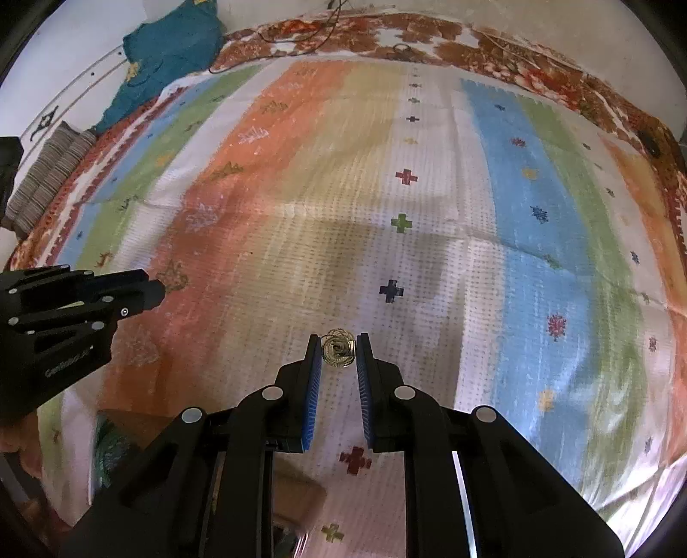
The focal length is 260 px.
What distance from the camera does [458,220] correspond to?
0.650 ft

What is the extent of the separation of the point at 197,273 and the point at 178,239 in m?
0.051

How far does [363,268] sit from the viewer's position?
0.188 metres

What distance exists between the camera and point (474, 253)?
0.603ft

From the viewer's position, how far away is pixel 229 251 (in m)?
0.210

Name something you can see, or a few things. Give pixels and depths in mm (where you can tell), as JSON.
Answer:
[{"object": "black cable", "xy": [275, 41]}, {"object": "bed", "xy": [551, 80]}, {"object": "striped cloth", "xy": [429, 206], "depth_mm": 206}, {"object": "teal garment", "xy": [171, 47]}, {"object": "gold ornament", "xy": [338, 348], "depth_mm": 126}, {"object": "striped bedspread", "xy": [515, 214], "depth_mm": 201}]

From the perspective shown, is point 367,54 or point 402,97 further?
point 367,54

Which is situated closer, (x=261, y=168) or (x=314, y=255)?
(x=314, y=255)

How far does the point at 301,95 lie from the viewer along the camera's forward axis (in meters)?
0.315

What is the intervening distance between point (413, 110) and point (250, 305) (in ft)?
0.978

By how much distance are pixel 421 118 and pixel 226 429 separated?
344mm

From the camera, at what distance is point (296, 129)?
10.83 inches

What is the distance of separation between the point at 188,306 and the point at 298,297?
0.097 meters

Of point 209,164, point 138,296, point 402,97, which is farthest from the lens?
point 402,97

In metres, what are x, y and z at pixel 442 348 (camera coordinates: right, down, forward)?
(0.064, 0.044, 0.159)

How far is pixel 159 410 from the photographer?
0.153m

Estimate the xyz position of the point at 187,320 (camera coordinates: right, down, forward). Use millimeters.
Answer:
(-125, 32, 186)

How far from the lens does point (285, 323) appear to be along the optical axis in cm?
17.8
